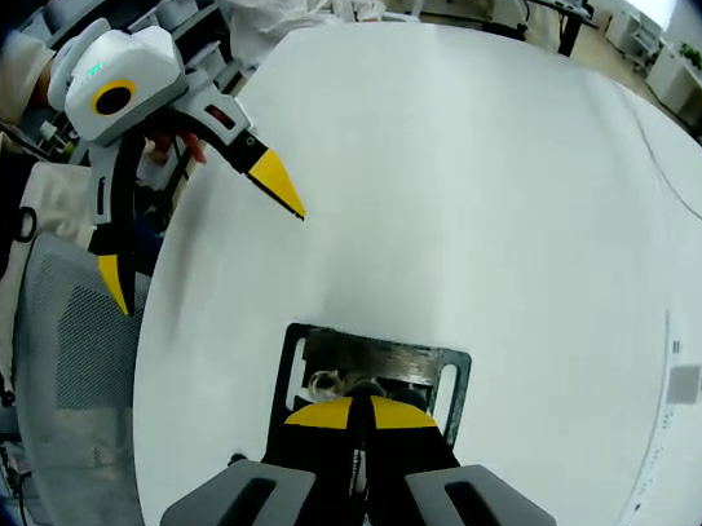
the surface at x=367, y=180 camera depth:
23.3 cm
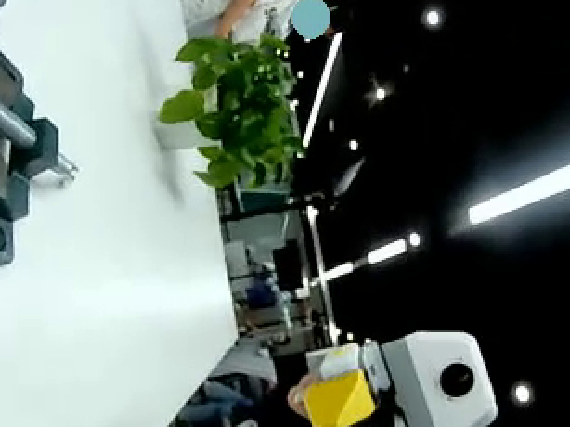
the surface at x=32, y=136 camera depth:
19.2 cm
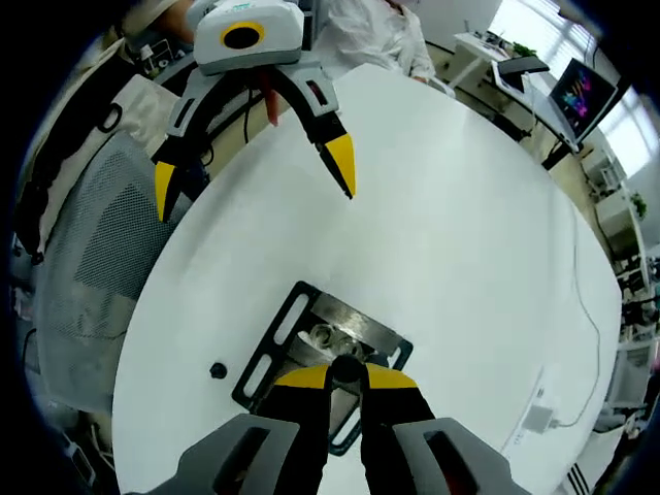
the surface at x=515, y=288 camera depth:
23.5 cm
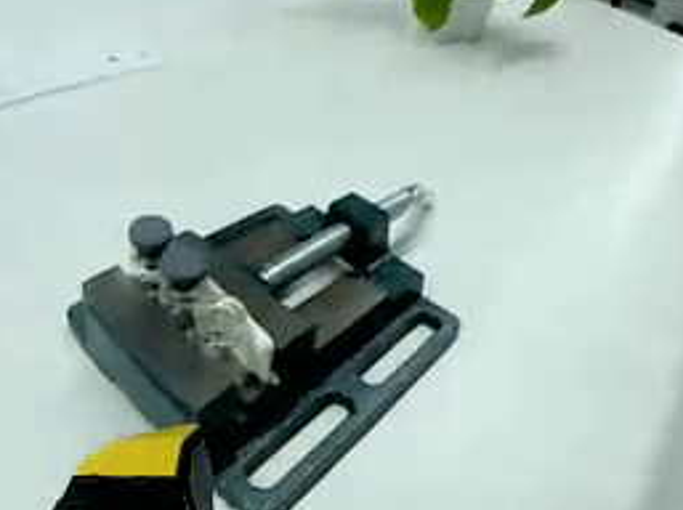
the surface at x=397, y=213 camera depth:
30.2 cm
